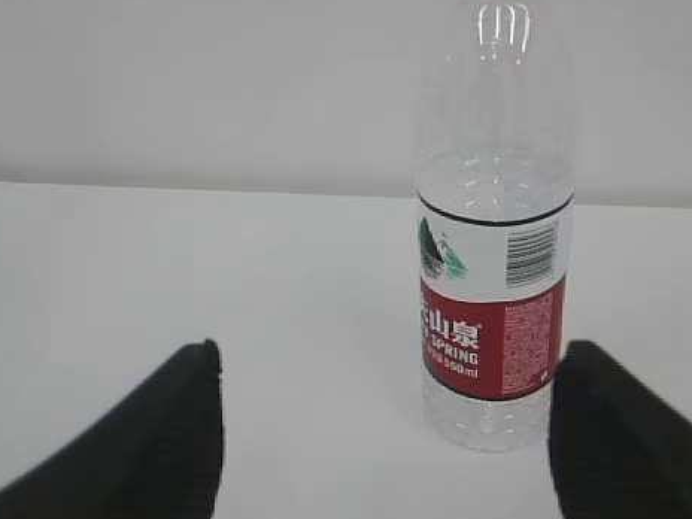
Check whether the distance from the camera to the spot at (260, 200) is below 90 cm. yes
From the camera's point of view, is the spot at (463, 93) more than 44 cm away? no
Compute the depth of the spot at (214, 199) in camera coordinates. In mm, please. 559 mm
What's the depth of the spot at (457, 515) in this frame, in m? 0.309 m
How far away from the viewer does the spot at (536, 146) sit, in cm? 26.0 cm
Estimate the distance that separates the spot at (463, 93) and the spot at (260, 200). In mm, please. 315 mm
